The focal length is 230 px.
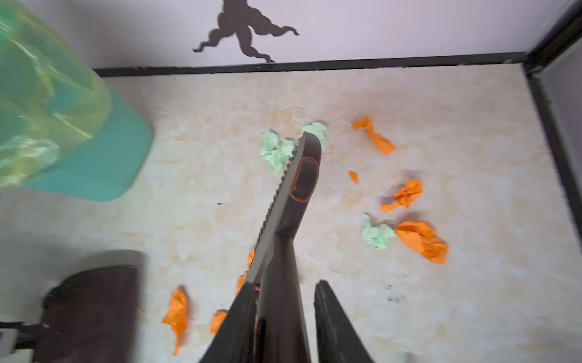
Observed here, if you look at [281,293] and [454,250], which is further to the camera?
[454,250]

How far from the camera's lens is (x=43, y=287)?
43.5cm

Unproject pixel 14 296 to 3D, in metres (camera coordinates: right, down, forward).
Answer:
(-0.522, 0.204, 0.437)

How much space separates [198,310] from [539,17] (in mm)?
776

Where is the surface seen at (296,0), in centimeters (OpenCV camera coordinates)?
(1.1, -32.6, 41.7)

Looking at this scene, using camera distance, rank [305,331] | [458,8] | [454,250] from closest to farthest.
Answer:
1. [305,331]
2. [454,250]
3. [458,8]

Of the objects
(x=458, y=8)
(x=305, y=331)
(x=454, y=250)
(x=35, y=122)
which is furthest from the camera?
(x=458, y=8)

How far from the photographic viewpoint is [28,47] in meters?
0.254

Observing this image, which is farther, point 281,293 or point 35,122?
point 35,122

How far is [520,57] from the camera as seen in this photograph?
46.4cm

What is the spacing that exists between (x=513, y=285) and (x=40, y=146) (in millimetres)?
659

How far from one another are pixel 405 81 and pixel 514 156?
0.218 metres

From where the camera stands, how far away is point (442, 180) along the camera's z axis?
400 mm

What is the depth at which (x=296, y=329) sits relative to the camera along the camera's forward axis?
0.072 m

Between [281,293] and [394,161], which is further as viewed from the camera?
[394,161]

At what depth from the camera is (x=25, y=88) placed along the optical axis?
26.1 cm

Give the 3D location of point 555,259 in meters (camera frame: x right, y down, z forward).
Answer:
(0.380, 0.103, 0.352)

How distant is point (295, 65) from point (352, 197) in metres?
0.316

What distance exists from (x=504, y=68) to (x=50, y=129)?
754mm

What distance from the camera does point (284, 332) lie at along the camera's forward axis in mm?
72

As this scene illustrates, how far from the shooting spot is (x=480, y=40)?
0.456m

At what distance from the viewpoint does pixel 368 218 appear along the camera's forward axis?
396 mm

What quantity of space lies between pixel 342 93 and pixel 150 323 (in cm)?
52.6
